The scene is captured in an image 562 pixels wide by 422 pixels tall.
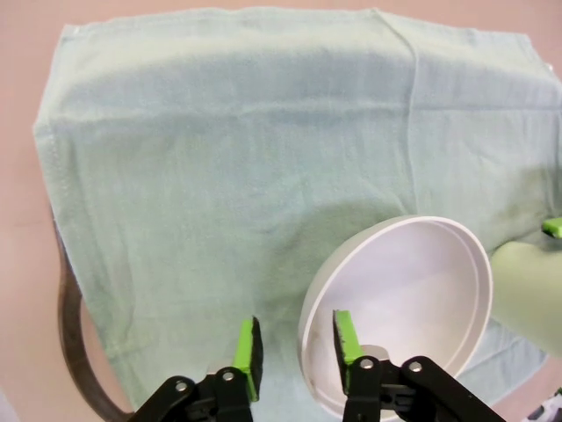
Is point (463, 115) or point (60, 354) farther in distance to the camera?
point (463, 115)

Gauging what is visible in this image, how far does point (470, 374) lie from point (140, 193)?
32.5 centimetres

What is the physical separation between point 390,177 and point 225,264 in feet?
0.370

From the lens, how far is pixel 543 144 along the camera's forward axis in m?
0.234

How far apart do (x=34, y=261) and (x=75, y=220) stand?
3.6 cm

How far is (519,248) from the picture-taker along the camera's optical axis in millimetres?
208

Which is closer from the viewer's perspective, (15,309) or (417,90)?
(15,309)

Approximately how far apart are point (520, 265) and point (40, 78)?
0.342 metres

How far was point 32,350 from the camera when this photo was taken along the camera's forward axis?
14.3 cm

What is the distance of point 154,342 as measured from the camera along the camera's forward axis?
0.166 m

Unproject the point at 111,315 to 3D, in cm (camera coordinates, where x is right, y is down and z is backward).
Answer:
(-9.3, 5.5, -15.7)

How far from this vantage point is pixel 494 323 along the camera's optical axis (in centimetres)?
24.5

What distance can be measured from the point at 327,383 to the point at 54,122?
0.198m

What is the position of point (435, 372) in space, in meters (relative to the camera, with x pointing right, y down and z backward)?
(0.050, 0.048, -0.083)

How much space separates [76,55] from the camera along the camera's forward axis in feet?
0.431

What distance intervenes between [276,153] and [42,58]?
14.4 cm

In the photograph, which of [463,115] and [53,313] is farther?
[463,115]

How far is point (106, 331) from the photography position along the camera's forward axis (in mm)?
158

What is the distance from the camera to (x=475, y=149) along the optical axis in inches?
8.12

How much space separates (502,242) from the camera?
0.743 feet

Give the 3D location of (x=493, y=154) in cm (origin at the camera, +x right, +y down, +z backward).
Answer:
(17.5, -5.1, -21.2)
